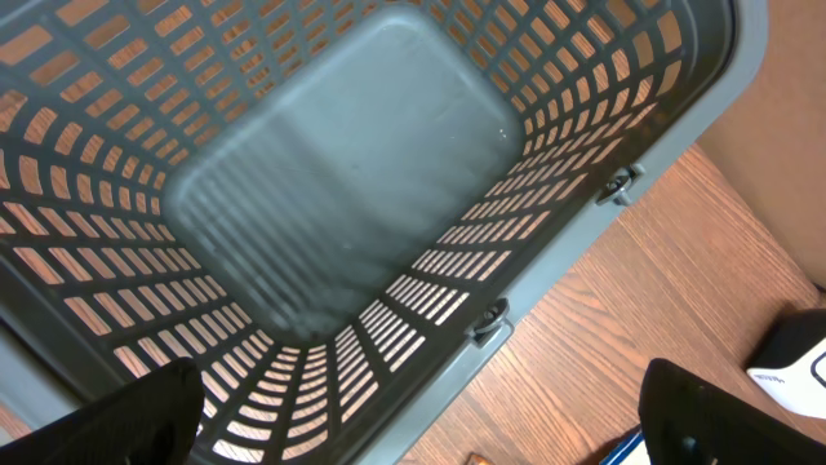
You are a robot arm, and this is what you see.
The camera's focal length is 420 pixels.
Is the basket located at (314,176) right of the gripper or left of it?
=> Left.
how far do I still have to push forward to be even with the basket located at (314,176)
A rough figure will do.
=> 36 centimetres.
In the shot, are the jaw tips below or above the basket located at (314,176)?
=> Below.
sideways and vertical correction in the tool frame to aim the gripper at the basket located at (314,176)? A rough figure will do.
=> Left by 11 centimetres / down by 7 centimetres.
